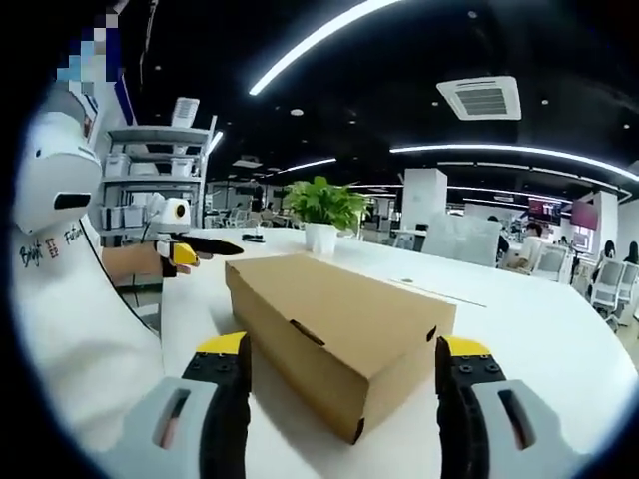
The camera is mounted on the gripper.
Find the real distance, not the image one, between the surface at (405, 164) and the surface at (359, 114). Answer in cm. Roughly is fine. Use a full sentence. The 3D distance between the surface at (405, 164) and the surface at (359, 114) comes to 251 cm.
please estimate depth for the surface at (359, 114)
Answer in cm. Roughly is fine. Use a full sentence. The camera depth at the surface at (359, 114) is 292 cm.
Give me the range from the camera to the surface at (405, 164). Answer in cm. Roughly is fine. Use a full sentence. Seen from the camera, the surface at (405, 164) lies at a depth of 498 cm.
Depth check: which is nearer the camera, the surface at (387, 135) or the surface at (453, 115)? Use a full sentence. Of the surface at (387, 135) and the surface at (453, 115), the lower depth value goes to the surface at (453, 115).
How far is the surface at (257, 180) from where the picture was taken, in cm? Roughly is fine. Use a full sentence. The surface at (257, 180) sits 569 cm from the camera.
